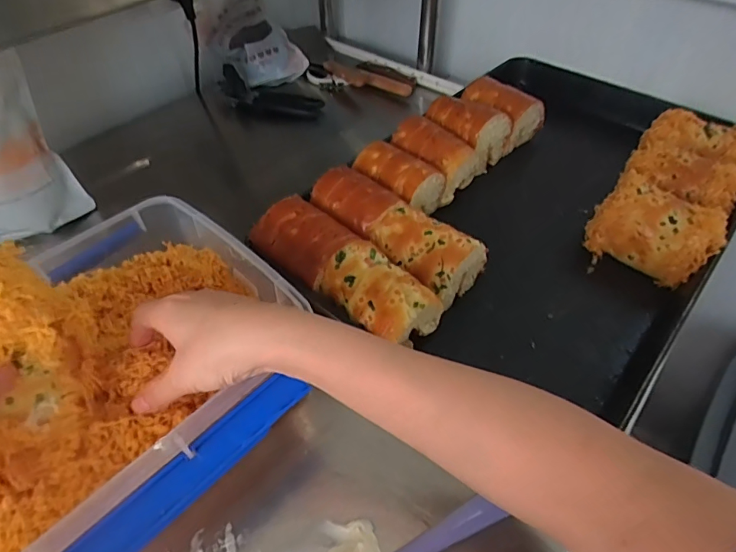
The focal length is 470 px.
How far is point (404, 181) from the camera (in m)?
0.55
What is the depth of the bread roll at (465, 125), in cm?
65.6
